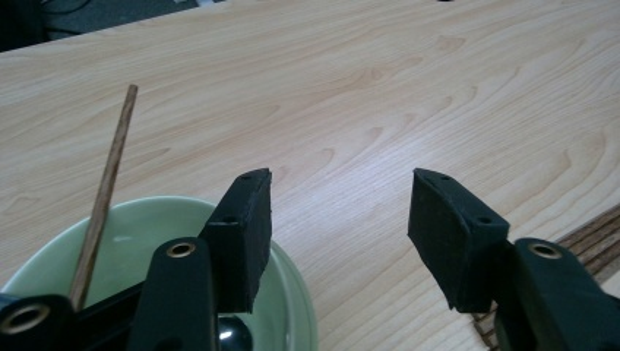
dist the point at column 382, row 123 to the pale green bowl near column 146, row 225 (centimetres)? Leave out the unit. 20.2
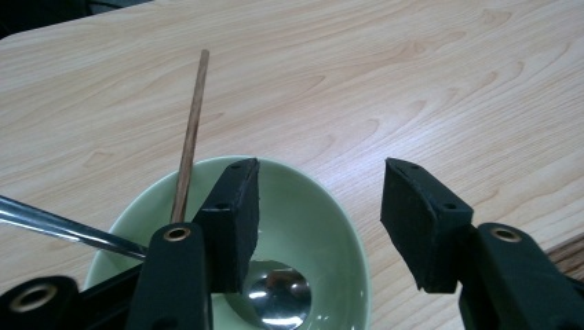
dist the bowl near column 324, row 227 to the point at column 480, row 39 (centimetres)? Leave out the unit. 28.0
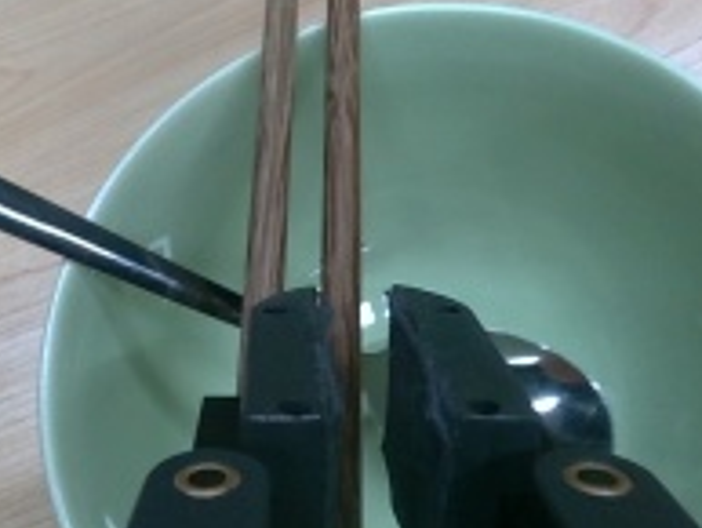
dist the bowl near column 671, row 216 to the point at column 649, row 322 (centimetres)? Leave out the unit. 2.4
